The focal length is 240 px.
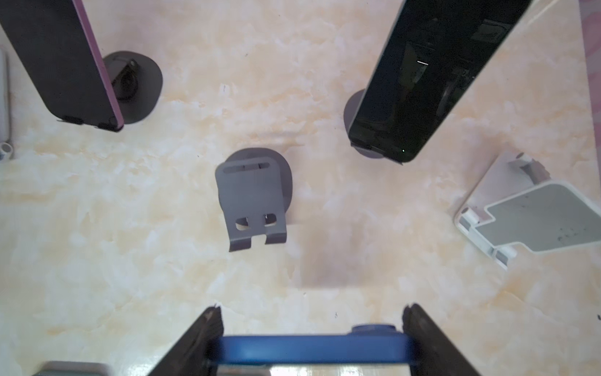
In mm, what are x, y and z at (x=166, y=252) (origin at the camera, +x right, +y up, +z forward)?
(-143, -64, 269)

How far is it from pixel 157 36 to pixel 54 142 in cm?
16.1

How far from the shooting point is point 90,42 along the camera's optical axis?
20.3cm

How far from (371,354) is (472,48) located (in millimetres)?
188

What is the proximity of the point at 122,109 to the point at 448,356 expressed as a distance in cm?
35.1

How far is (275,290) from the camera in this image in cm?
26.4

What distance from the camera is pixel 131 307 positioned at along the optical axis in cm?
26.2

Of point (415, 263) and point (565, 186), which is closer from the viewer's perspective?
point (565, 186)

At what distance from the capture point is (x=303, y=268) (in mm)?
267

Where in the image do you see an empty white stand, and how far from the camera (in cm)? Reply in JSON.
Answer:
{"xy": [540, 219], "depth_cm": 20.8}

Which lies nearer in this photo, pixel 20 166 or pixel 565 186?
pixel 565 186

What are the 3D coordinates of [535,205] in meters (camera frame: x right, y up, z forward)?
(0.203, -0.014, 0.203)

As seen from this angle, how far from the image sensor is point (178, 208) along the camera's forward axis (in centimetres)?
27.4

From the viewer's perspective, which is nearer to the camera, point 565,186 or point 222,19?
point 565,186

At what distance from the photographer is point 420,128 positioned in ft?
0.696

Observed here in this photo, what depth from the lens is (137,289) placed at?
0.865ft

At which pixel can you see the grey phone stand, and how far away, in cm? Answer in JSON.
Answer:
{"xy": [252, 204], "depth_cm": 24.0}

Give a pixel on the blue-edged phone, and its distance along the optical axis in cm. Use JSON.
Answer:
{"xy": [310, 350], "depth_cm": 7.3}

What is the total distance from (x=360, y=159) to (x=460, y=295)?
6.99 inches

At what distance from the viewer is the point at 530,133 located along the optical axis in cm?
28.8
